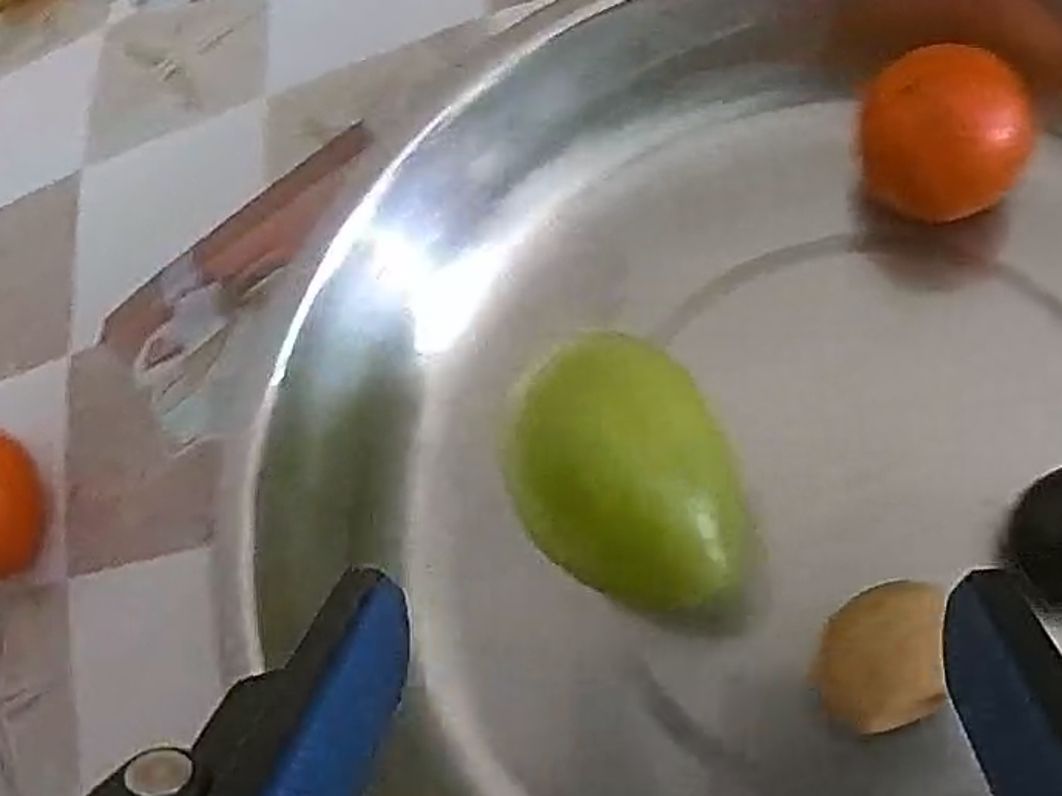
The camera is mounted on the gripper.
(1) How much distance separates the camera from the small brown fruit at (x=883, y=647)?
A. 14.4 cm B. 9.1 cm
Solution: A
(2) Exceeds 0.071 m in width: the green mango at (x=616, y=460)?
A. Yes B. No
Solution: B
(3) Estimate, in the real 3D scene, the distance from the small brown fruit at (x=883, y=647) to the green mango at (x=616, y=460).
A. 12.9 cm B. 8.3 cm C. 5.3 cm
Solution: C
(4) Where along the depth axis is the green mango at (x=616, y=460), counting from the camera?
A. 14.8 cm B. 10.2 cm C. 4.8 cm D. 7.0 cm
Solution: A
